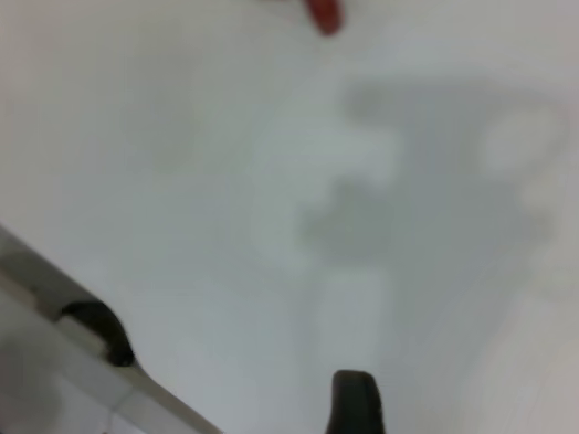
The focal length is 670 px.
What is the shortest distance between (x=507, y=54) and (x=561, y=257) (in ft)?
0.469

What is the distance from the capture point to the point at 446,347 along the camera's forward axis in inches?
19.03

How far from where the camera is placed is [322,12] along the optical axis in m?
0.408

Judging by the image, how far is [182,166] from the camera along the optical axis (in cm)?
48.1

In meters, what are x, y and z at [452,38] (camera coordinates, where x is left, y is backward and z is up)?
(-0.108, -0.457, 0.119)

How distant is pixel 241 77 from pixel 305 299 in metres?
0.164

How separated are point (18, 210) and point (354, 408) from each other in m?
0.440

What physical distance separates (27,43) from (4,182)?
3.98 inches

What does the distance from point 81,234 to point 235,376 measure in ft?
0.508

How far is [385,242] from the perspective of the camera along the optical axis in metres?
0.477

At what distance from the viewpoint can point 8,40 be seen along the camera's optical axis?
47.8cm

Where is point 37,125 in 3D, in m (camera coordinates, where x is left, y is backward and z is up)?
(0.182, -0.483, 0.066)

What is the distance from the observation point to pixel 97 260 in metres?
0.492

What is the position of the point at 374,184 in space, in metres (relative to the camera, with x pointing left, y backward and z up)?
(-0.059, -0.472, 0.022)

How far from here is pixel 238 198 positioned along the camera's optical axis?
1.578 ft

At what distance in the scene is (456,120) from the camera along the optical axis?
46.4 cm

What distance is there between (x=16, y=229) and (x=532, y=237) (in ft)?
1.210

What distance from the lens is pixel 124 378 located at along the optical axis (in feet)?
1.715
